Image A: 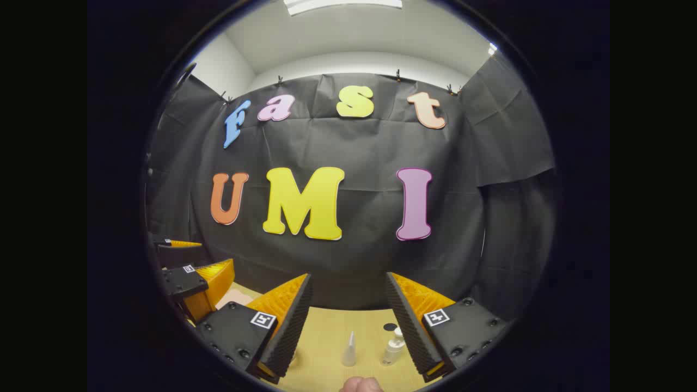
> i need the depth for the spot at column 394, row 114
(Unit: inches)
29 inches
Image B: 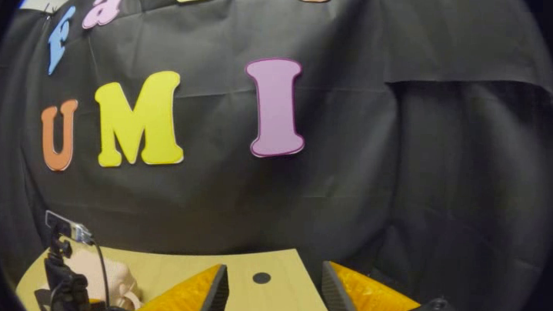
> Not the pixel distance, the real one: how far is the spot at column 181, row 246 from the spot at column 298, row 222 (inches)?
17 inches
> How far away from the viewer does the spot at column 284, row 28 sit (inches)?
29 inches
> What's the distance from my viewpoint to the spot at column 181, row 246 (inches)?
31 inches
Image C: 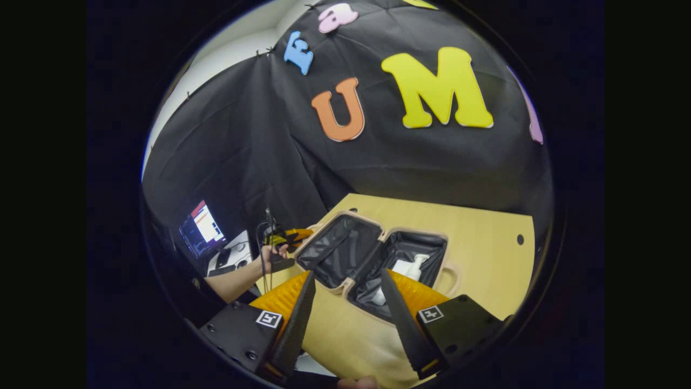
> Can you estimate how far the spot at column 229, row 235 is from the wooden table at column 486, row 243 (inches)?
57 inches
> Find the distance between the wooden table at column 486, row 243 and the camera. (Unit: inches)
17 inches
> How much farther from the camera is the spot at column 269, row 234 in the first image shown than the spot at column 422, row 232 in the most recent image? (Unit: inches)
10 inches
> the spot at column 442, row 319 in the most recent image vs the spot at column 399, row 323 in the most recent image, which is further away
the spot at column 399, row 323 in the most recent image
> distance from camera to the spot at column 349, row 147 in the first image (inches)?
29 inches
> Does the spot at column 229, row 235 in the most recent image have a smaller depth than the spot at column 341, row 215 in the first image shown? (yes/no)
no
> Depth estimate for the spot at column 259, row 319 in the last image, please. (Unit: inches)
3 inches
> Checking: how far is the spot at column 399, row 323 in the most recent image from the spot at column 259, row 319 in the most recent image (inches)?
3 inches
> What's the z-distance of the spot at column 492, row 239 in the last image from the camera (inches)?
17 inches
